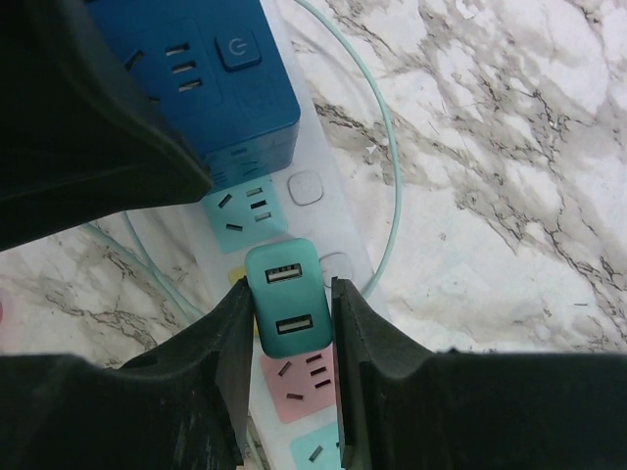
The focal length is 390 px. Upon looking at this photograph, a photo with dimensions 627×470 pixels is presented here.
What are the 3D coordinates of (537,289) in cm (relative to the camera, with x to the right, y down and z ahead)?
(13.3, 3.1, 22.9)

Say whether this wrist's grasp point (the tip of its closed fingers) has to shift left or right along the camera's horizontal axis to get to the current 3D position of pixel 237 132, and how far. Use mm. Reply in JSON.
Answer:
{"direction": "left", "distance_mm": 20}

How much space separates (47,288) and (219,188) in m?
0.108

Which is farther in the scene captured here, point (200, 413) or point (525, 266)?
point (525, 266)

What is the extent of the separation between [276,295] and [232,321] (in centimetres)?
3.2

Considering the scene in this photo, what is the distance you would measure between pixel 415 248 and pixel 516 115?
106mm

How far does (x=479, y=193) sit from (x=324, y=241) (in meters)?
0.099

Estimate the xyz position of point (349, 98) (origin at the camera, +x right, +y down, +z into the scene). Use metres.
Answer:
(0.019, -0.081, 0.222)

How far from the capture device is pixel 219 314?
105mm

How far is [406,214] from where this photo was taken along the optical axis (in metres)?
0.222

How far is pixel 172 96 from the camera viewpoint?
122mm

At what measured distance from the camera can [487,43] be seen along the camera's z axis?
23.4 centimetres

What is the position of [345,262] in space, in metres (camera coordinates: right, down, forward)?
(0.016, 0.014, 0.211)

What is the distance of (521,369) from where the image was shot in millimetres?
33

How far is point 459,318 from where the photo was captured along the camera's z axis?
22.3 cm

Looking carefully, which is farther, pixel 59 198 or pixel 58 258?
pixel 58 258

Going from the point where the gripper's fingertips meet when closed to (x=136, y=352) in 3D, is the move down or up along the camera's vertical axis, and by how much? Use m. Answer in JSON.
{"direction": "down", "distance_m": 0.041}

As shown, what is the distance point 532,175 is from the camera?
233 mm

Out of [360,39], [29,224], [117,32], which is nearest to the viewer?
[29,224]

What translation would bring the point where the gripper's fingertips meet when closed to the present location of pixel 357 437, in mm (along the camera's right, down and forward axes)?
(16, 31, -53)

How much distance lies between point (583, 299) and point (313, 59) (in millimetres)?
217

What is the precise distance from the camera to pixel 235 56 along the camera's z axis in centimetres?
12.3

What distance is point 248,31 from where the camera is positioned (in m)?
0.125

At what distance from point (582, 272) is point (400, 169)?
0.130 meters

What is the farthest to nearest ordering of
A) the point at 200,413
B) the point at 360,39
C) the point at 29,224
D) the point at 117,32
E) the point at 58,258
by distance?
1. the point at 360,39
2. the point at 58,258
3. the point at 117,32
4. the point at 29,224
5. the point at 200,413

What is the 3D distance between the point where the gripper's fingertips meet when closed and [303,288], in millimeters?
17

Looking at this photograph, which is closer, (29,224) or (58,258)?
(29,224)
